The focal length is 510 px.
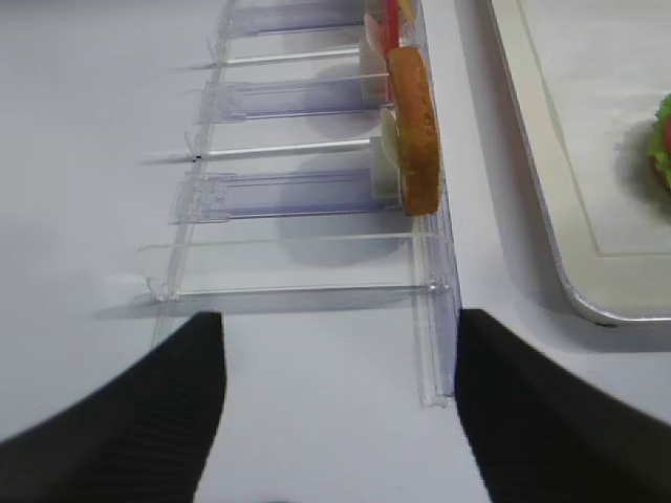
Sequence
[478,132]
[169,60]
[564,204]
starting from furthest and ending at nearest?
[169,60] → [478,132] → [564,204]

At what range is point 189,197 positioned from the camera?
1.339 feet

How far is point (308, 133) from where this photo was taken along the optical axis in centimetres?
43.3

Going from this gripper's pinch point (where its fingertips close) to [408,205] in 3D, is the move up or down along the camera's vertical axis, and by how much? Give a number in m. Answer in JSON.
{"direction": "up", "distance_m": 0.041}

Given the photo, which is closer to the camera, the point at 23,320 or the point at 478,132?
the point at 23,320

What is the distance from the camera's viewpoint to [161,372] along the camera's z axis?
0.087 metres

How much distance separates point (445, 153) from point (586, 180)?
103mm

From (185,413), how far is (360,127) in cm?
36.1

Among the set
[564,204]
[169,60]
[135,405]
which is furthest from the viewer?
[169,60]

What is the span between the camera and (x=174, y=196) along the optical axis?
1.348ft

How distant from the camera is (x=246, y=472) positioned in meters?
0.295

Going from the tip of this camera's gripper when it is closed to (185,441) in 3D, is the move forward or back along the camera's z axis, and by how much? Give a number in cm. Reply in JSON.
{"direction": "back", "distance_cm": 2.9}

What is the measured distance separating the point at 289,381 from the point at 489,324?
0.231 metres

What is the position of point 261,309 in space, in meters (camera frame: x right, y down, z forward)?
(-0.051, 0.055, 0.348)

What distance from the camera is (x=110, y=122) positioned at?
46.5cm

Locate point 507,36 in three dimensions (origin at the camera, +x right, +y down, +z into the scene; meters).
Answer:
(0.149, -0.167, 0.451)

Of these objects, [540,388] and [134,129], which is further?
[134,129]

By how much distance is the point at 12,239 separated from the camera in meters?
0.404

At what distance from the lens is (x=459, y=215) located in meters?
0.373

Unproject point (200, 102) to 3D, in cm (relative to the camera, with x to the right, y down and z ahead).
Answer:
(-12.3, -11.4, 46.7)

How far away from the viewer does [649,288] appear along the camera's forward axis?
32.3cm

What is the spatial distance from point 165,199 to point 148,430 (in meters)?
0.357

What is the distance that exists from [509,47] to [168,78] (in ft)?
1.019

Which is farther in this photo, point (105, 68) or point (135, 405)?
point (105, 68)

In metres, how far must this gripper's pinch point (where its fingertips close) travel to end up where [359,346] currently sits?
0.212

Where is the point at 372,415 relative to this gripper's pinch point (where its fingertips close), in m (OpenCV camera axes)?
(0.020, 0.082, 0.181)

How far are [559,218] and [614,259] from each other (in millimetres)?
42
